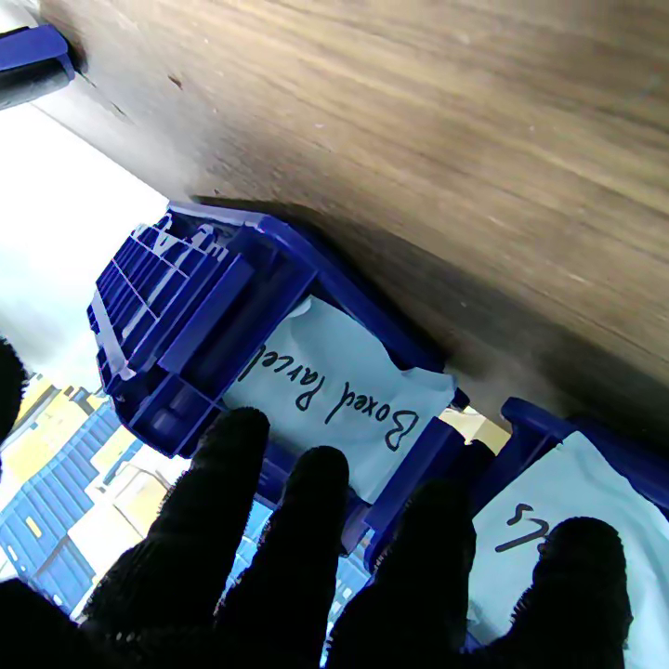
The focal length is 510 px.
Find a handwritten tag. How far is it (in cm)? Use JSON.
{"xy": [336, 398], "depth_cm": 31.5}
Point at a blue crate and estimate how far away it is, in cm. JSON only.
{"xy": [212, 272], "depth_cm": 26.4}
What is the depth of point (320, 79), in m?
0.142
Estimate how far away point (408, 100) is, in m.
0.122
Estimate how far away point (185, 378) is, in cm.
26.1
